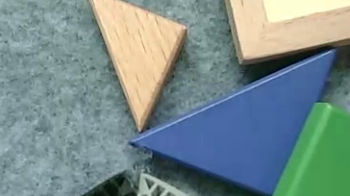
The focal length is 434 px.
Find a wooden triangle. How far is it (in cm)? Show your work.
Position in the image: (138, 50)
Opposite edges: (110, 60), (186, 31)
Span in pixels = √((186 − 110)² + (60 − 31)²) = 81 px
Physical span ≈ 2.5 cm
Distance = focal length × physical span / span in pixels = 434 × 2.5 / 81 = 13.4 cm
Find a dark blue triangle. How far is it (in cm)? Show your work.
Position in the image: (247, 128)
Opposite edges: (232, 94), (274, 187)
Span in pixels = √((274 − 232)² + (187 − 94)²) = 102 px
Physical span ≈ 2.9 cm
Distance = focal length × physical span / span in pixels = 434 × 2.9 / 102 = 12.3 cm
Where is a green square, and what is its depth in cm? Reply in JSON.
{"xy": [345, 182], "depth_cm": 11.8}
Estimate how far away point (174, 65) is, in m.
0.139
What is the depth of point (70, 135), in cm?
14.0
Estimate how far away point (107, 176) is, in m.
0.138
